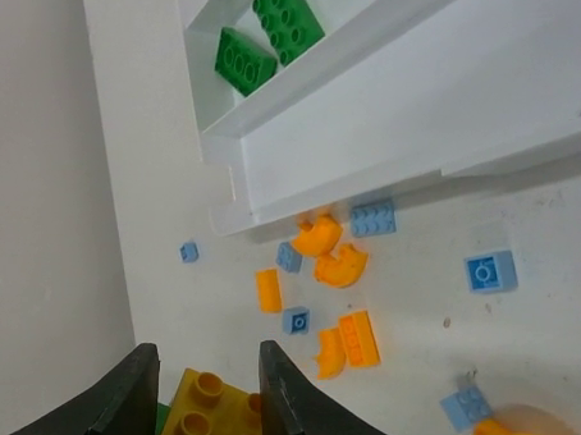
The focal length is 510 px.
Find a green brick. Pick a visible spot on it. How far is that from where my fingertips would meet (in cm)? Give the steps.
Where the fingertips would meet: at (209, 351), depth ≈ 14.9 cm
Green brick: at (283, 13), depth ≈ 29.9 cm
Ahead = object depth - fingertip depth = 29.9 - 14.9 = 15.0 cm
Right of the fingertips ≈ 3.9 cm
Down from the fingertips ≈ -18.2 cm
Straight-line distance = sqrt(ahead^2 + right^2 + down^2) = sqrt(15.0^2 + 3.9^2 + (-18.2)^2) = 23.9 cm
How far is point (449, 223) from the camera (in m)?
0.239
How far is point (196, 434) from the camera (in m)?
0.132
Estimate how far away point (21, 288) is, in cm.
72.3
